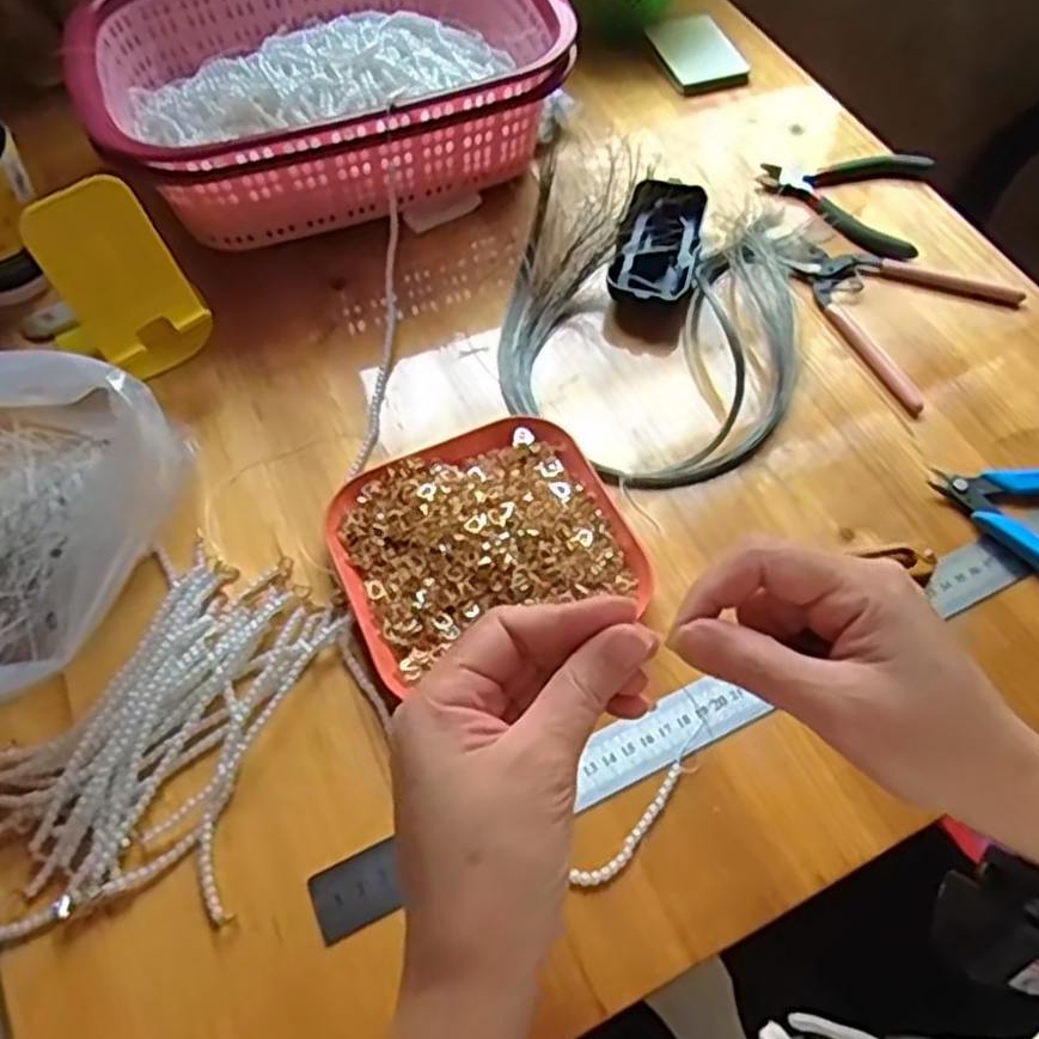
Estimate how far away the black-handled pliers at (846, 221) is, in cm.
63.3
